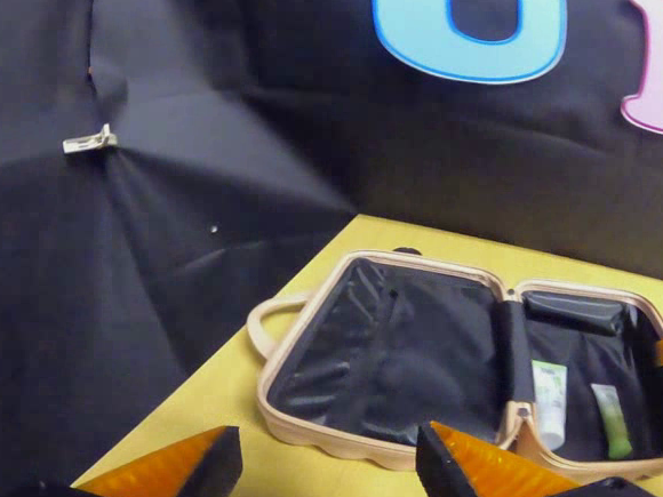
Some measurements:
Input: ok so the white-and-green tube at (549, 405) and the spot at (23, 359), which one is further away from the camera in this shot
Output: The spot at (23, 359) lies farther out.
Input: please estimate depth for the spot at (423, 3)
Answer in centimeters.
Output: Its depth is about 39.5 cm.
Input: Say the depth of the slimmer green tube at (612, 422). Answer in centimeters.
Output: It's 26.9 cm away.
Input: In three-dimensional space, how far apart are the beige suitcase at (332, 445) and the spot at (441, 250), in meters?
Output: Just about 0.485 m.
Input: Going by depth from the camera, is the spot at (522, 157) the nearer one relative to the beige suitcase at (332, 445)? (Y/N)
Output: N.
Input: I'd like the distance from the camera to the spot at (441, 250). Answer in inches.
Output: Around 26.4 in.
